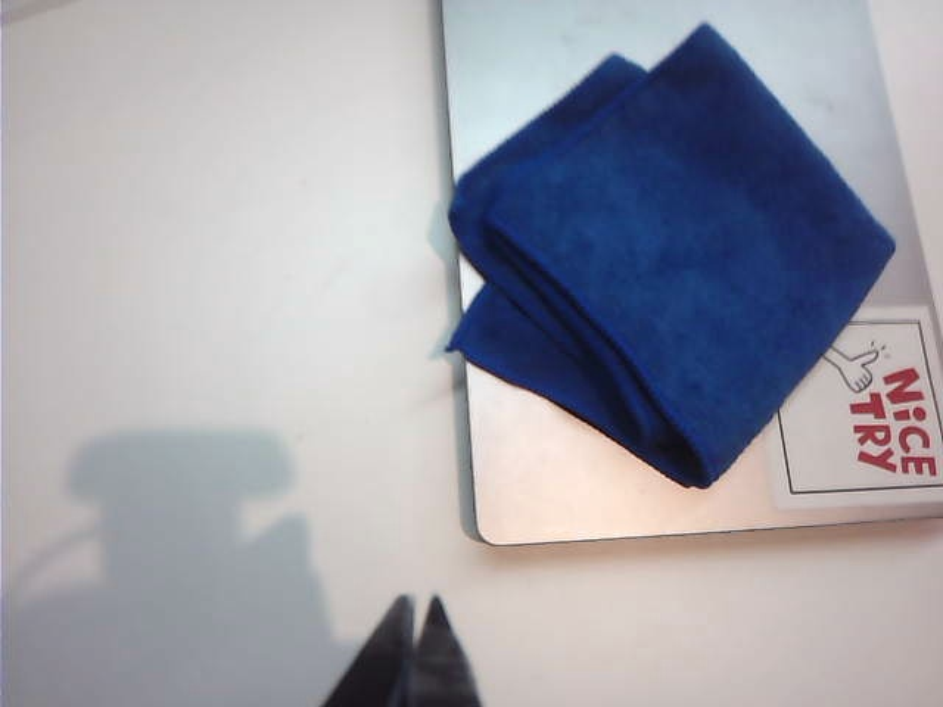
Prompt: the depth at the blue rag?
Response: ~0.30 m

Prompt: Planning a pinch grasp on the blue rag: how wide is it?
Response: ~0.17 m

